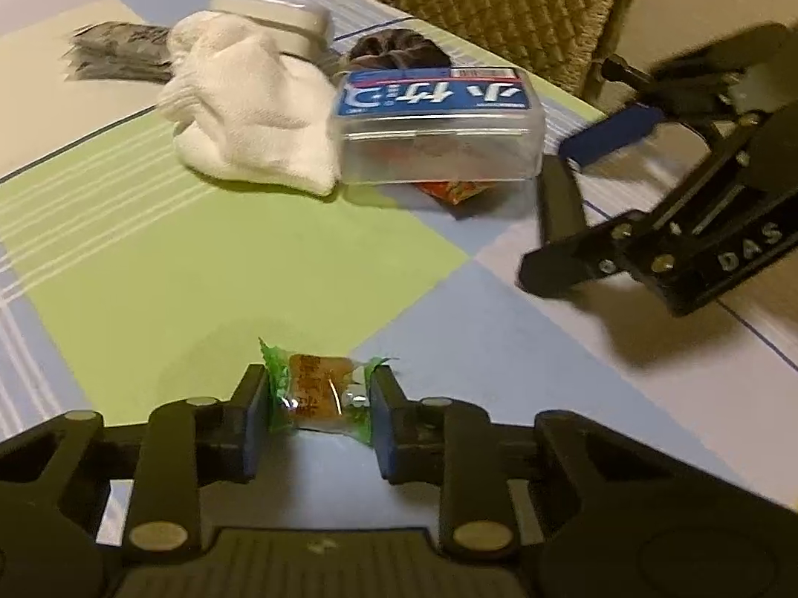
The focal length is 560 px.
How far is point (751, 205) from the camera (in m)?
0.12
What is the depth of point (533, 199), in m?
0.25
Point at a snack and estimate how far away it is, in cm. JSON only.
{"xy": [321, 394], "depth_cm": 15.1}
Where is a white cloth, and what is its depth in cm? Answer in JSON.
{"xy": [247, 108], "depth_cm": 22.2}
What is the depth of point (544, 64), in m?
0.71
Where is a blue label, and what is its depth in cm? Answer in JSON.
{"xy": [437, 88], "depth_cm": 21.4}
